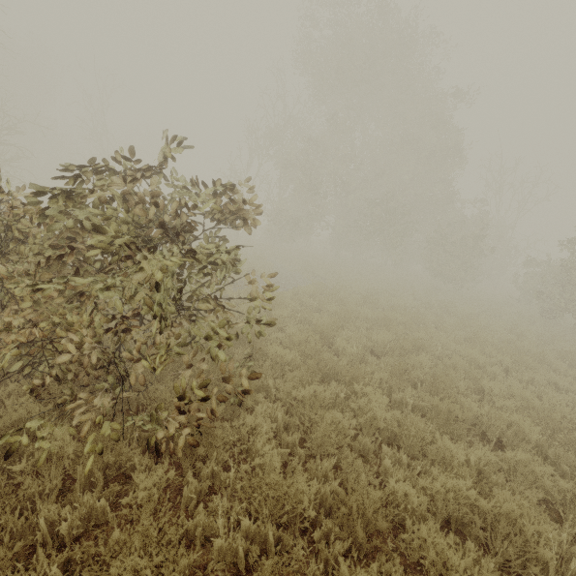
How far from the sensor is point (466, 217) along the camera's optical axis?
2344 centimetres

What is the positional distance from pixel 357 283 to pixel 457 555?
13511mm

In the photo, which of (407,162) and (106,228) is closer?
(106,228)

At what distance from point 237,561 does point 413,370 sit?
554 cm

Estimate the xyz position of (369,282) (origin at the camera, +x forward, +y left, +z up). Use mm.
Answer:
(16753, -4410, 326)

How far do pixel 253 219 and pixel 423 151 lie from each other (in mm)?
21454

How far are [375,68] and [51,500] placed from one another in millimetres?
24613

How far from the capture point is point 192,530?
10.1 ft

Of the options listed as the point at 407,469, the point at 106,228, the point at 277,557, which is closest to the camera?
the point at 277,557

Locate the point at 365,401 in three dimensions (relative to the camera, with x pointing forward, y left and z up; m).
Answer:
(5.09, -1.27, -1.85)

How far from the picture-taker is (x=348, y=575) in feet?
8.32

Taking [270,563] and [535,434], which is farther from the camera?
[535,434]

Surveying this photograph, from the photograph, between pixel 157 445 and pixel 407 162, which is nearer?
pixel 157 445

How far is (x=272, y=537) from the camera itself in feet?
9.72

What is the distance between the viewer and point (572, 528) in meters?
3.77

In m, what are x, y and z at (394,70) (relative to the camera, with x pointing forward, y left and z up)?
(20.34, -7.10, 14.50)

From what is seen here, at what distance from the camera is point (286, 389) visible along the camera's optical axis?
539 cm

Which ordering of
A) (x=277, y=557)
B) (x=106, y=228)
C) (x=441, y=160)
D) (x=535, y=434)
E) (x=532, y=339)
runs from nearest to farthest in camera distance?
(x=277, y=557) < (x=106, y=228) < (x=535, y=434) < (x=532, y=339) < (x=441, y=160)

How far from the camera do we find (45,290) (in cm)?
303

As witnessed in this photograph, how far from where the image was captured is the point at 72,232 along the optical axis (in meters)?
3.87
